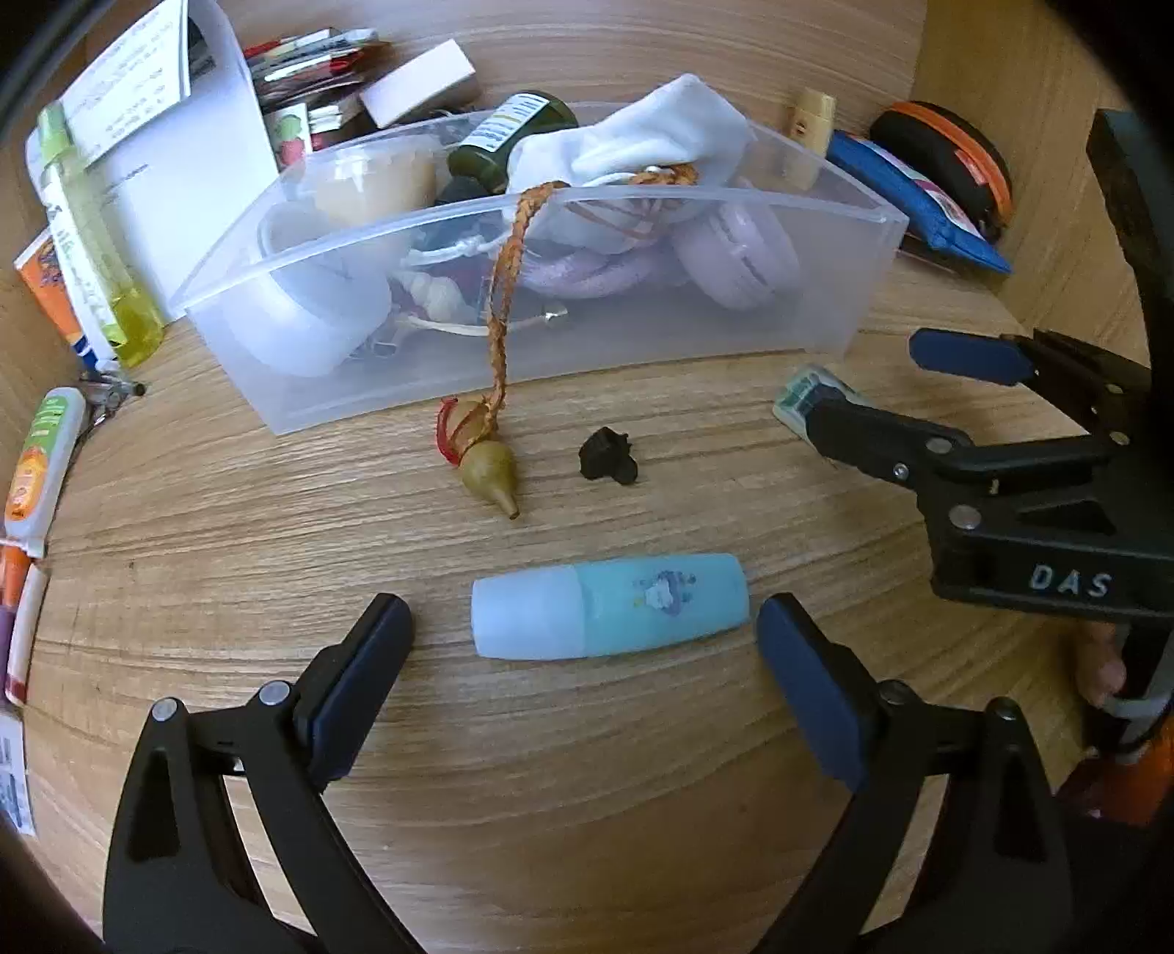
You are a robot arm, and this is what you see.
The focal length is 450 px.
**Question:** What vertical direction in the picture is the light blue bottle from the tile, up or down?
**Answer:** down

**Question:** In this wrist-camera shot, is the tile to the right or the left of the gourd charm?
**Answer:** right

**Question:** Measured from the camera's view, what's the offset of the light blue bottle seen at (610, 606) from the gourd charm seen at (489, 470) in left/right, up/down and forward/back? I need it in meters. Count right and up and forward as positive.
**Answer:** 0.034, -0.033, -0.023

